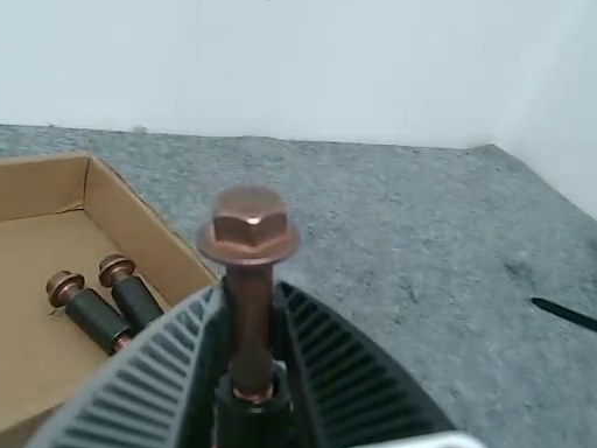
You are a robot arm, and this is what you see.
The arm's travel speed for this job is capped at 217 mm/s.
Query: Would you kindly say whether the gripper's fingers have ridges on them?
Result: Yes, the gripper's fingers are ridged.
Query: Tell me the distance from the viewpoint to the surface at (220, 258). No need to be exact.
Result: 11 centimeters
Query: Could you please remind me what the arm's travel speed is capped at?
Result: 217 mm/s
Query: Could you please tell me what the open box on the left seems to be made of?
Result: It seems to be made of cardboard.
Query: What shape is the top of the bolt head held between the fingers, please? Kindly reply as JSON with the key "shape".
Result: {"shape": "hexagon"}
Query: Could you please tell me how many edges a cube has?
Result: A cube has twelve edges.
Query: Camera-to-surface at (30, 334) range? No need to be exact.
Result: 24 centimeters
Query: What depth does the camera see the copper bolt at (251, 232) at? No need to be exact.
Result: 10 centimeters
